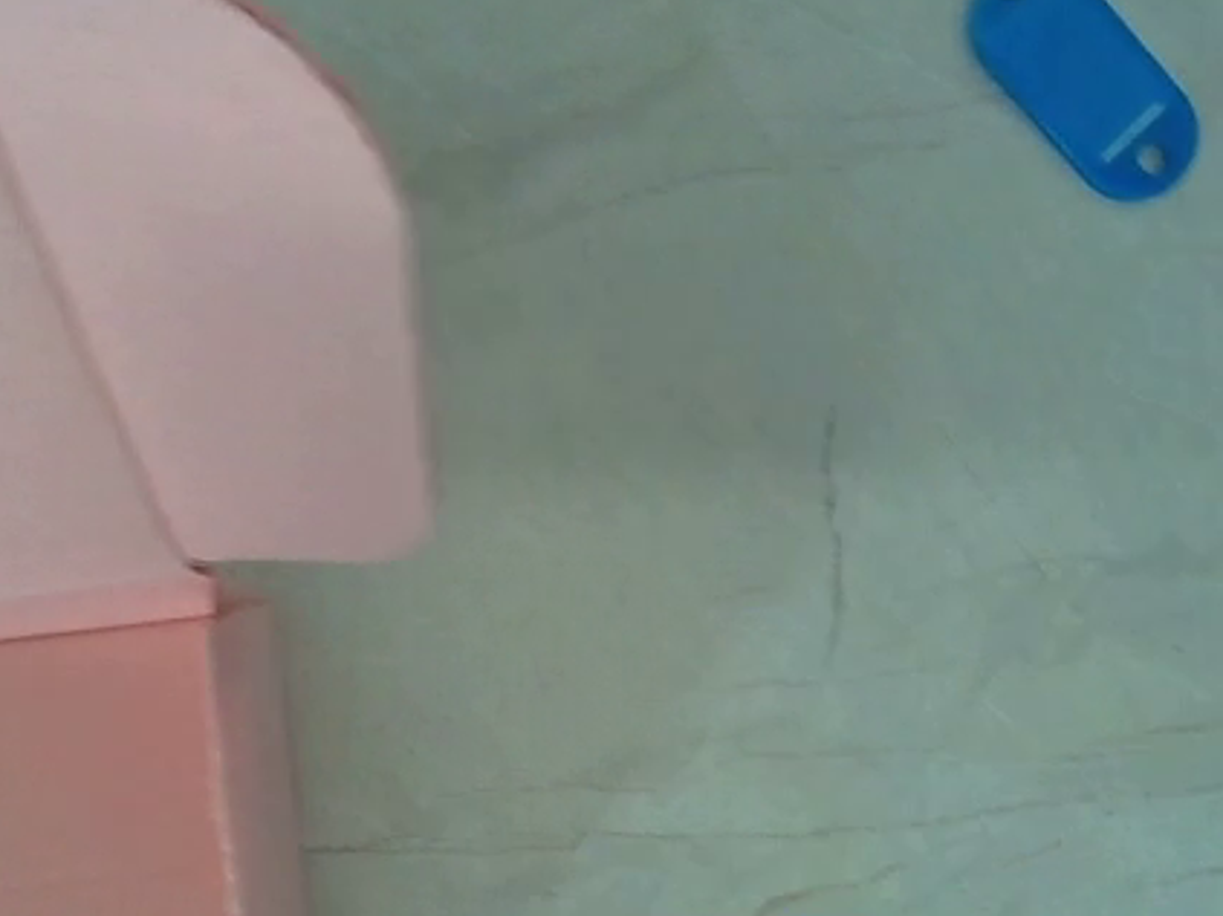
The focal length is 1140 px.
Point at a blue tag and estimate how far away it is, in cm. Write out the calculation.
Pixel: (1050, 39)
Edges: (1036, 121), (1133, 35)
Apparent size = sqrt((1133 - 1036)^2 + (121 - 35)^2) = 130 px
Real size: about 2.2 cm
Depth = focal length * real size / apparent size = 1140 * 2.2 / 130 = 19.3 cm
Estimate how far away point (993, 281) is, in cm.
20.1
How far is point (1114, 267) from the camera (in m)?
0.202
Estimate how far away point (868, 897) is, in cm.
20.0
